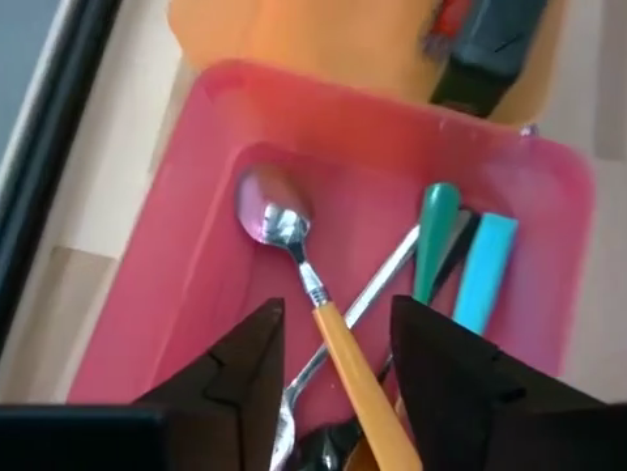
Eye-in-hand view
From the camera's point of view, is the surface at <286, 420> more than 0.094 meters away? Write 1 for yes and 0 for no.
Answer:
1
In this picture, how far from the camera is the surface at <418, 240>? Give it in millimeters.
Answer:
roughly 244 millimeters
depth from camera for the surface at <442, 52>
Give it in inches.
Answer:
roughly 10.7 inches
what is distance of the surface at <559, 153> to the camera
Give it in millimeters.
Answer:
roughly 191 millimeters
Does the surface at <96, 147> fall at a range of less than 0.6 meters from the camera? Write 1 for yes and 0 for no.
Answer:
1
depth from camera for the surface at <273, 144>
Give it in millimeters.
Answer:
roughly 261 millimeters
